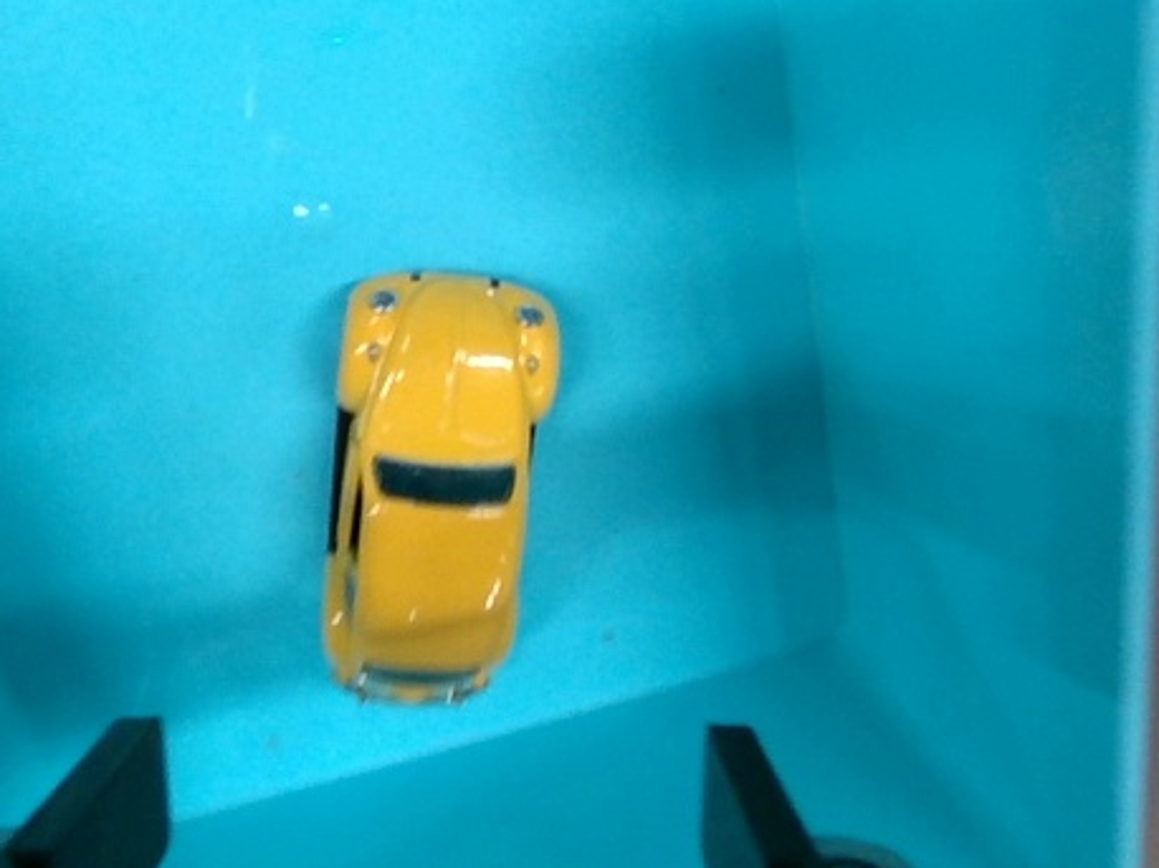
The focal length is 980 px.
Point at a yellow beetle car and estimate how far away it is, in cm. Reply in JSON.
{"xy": [446, 365], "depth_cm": 20.5}
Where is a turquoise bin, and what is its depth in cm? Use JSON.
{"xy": [82, 77], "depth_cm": 20.4}
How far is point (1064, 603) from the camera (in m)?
0.17
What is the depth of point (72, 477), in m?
0.23
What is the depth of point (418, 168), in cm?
22.2
